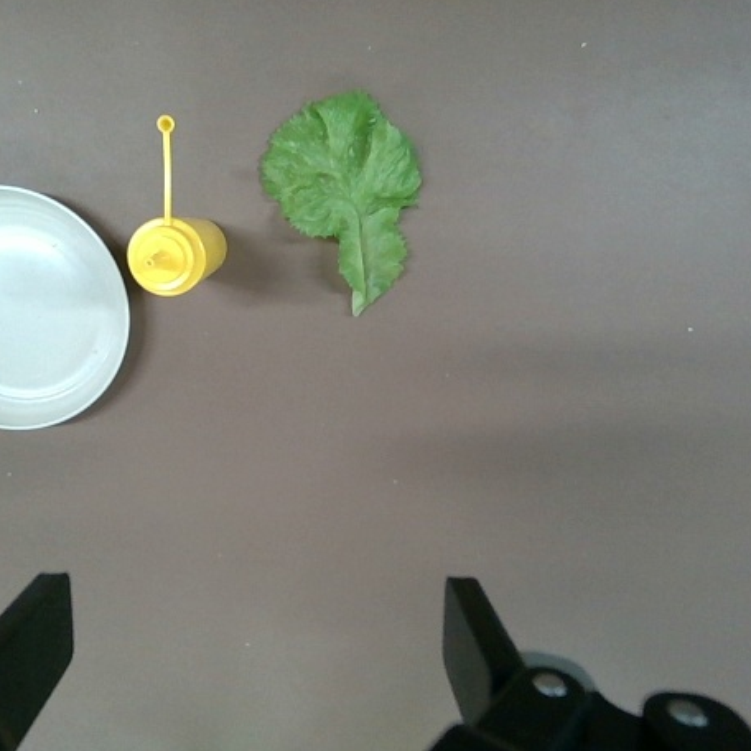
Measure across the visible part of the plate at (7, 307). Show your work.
True span ≈ 19.6 cm
Edges: (6, 186), (6, 427)
Span in the image = 427 − 186 = 241 px
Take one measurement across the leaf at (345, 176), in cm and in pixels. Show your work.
True span ≈ 14.2 cm
Edges: (299, 112), (404, 259)
Span in the image = √((404 − 299)² + (259 − 112)²) = 181 px
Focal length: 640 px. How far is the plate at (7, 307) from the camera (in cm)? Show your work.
Depth = focal length × true span ÷ span in the image = 640 × 19.6 ÷ 241 = 52.0 cm
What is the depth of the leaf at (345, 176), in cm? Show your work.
Depth = focal length × true span ÷ span in the image = 640 × 14.2 ÷ 181 = 50.2 cm
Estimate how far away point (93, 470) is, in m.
0.565
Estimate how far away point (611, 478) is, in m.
0.567
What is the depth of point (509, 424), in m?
0.556
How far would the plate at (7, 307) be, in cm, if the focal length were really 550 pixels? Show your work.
Depth = focal length × true span ÷ span in the image = 550 × 19.6 ÷ 241 = 44.7 cm
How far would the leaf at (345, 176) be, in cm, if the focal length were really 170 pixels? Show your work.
Depth = focal length × true span ÷ span in the image = 170 × 14.2 ÷ 181 = 13.3 cm
